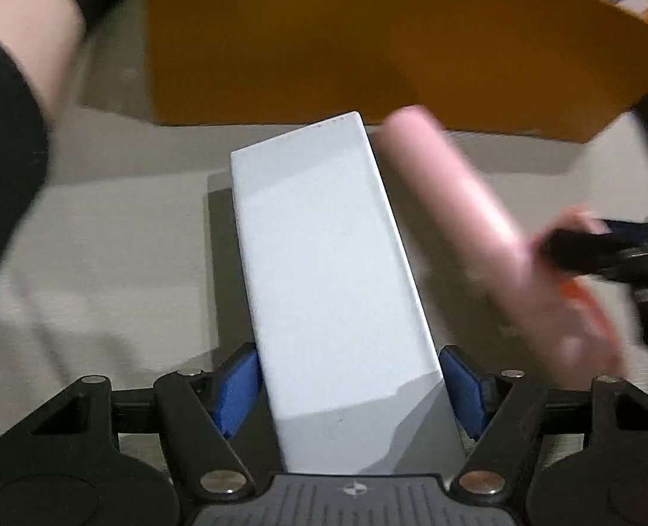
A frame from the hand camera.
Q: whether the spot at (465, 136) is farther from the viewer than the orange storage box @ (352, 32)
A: Yes.
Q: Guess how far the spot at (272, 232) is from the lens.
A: 14.5 centimetres or so.
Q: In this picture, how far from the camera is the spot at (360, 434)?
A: Roughly 12.0 centimetres from the viewpoint.
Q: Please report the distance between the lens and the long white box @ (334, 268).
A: Looks like 13.5 centimetres.
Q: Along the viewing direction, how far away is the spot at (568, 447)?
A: Maybe 18.5 centimetres.
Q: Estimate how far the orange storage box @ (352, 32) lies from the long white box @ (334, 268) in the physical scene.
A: It comes to 10.7 centimetres.
